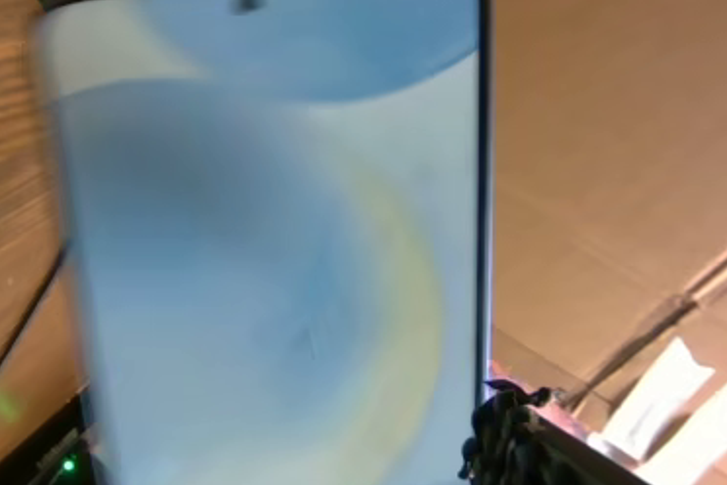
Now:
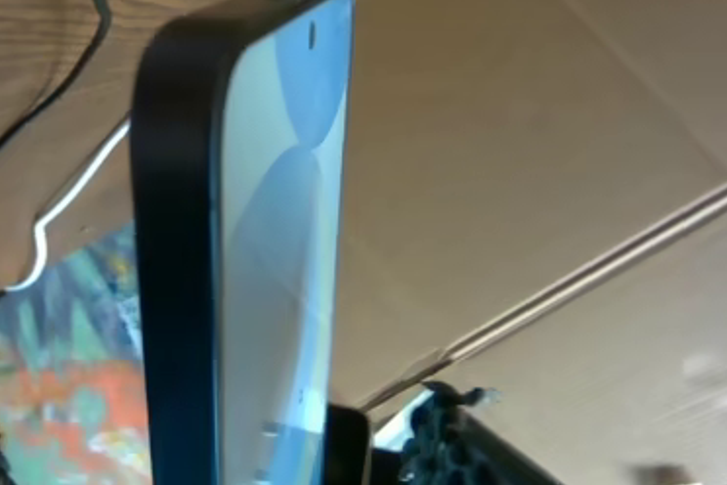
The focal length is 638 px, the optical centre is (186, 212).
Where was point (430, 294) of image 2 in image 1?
[640, 232]
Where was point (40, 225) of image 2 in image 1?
hidden
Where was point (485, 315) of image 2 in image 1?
[723, 241]
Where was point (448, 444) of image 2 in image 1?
on the gripper
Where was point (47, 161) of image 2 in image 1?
hidden
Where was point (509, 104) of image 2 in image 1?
out of view
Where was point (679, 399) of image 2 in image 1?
out of view
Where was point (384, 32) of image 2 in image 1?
out of view
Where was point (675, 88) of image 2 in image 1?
out of view
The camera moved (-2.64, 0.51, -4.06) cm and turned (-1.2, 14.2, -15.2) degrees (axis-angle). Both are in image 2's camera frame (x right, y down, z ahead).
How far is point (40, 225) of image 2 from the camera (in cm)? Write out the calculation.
Same point in image 1: hidden, so can't triangulate
Depth by eye: about 56.7 cm
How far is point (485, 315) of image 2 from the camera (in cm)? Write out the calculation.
Same point in image 1: (723, 241)
Lens distortion: too large to triangulate
Depth by eye: about 83.0 cm
